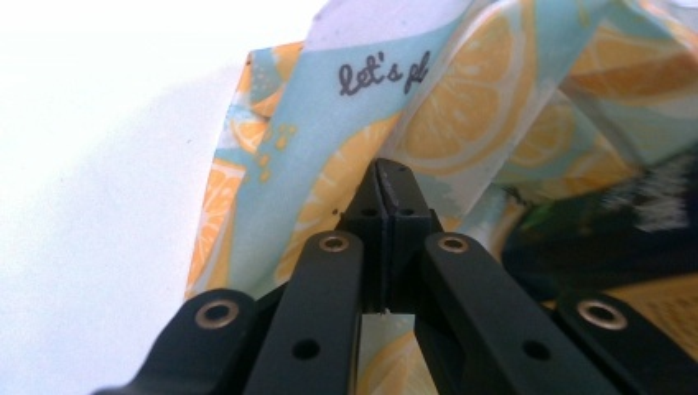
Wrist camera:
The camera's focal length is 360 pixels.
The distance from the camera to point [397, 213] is 8.3cm.
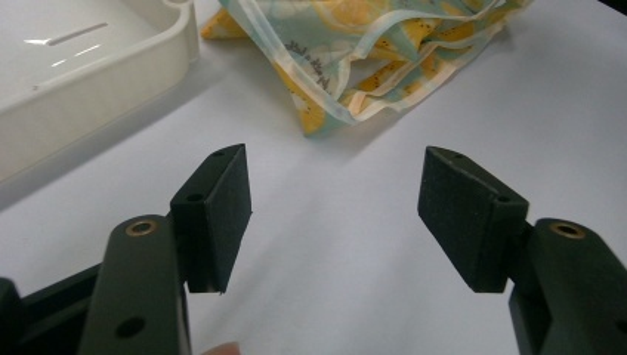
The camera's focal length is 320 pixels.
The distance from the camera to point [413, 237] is 17.3cm.
